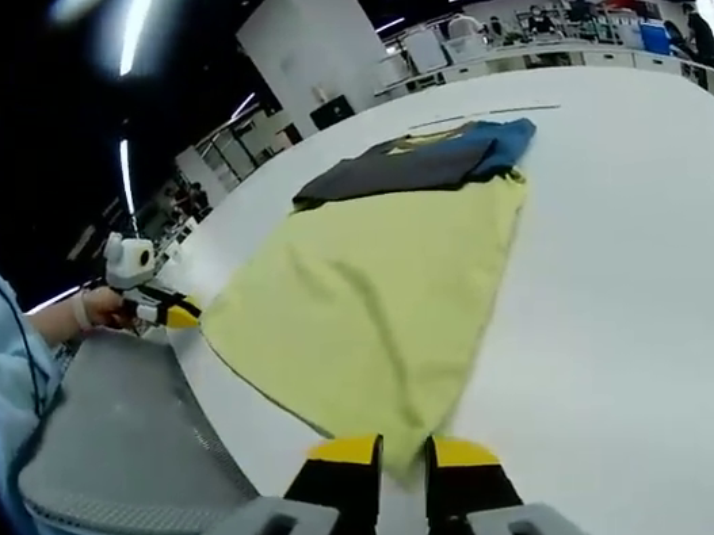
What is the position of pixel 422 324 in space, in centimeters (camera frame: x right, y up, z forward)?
(3.6, -3.2, 15.5)

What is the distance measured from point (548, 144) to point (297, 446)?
0.355m

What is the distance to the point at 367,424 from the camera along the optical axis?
5.12 inches

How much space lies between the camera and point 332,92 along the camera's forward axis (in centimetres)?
254.9

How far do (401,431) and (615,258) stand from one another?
15.5cm

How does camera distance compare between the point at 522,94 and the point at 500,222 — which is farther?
the point at 522,94

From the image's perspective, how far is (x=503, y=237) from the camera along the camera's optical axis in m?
0.169

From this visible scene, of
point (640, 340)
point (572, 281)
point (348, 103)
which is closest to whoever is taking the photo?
point (640, 340)

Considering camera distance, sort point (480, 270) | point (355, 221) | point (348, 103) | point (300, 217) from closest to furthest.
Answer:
point (480, 270)
point (355, 221)
point (300, 217)
point (348, 103)

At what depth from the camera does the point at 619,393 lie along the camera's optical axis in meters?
0.071

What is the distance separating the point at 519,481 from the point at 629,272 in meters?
0.124

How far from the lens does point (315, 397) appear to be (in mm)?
162

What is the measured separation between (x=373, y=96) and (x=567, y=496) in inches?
123.84

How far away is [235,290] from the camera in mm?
360

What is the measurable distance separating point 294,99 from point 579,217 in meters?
3.382

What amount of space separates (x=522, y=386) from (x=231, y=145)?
6.377m

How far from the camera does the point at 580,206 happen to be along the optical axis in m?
0.155

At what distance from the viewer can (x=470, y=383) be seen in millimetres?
118

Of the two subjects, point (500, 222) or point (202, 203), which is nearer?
point (500, 222)

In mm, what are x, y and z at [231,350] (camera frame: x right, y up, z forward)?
(-131, -80, 263)

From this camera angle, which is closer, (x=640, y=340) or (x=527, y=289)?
(x=640, y=340)

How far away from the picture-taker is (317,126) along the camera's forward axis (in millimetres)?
2716

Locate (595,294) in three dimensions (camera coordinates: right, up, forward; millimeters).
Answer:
(122, -10, 109)
